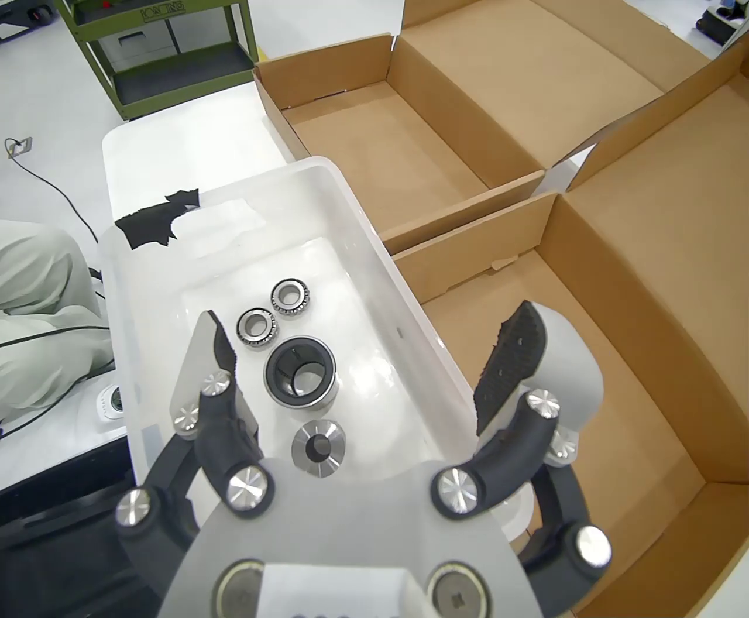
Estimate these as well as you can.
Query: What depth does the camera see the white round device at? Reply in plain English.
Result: The depth is 43.7 centimeters.
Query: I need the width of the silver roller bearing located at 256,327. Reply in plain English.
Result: It measures about 3.6 centimeters.
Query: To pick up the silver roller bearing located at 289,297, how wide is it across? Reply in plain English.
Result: 3.7 centimeters wide.
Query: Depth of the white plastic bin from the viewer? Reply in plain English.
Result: It's 25.3 centimeters away.
